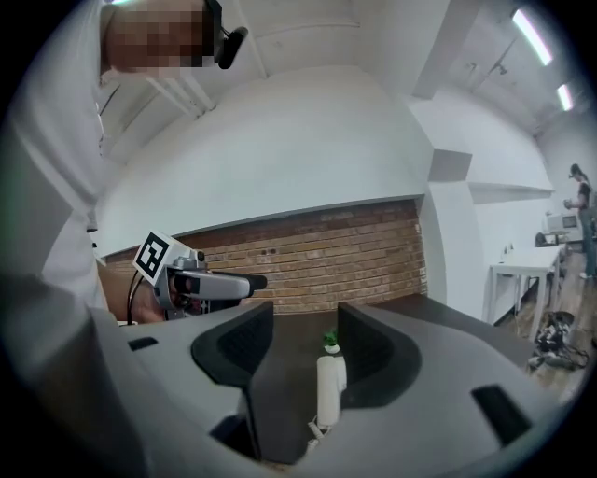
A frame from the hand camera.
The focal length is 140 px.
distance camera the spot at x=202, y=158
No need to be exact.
about 0.98 m
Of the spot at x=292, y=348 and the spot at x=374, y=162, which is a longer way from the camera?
the spot at x=374, y=162
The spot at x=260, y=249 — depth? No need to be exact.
about 0.98 m
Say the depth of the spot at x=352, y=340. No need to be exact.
about 0.07 m
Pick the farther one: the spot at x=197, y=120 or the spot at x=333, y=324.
the spot at x=197, y=120
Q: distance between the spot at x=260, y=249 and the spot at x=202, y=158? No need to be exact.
about 0.96 m
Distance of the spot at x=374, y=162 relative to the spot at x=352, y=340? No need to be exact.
about 0.99 m
